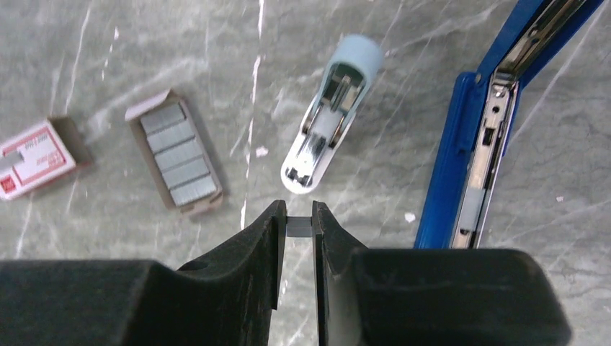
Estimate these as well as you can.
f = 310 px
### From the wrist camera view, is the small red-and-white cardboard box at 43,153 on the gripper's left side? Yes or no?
Yes.

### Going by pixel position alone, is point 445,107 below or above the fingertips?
Above.

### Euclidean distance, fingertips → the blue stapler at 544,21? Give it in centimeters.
14.1

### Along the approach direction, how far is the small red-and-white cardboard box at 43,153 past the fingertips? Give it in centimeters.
6.8

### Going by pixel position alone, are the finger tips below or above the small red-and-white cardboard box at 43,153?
Below.

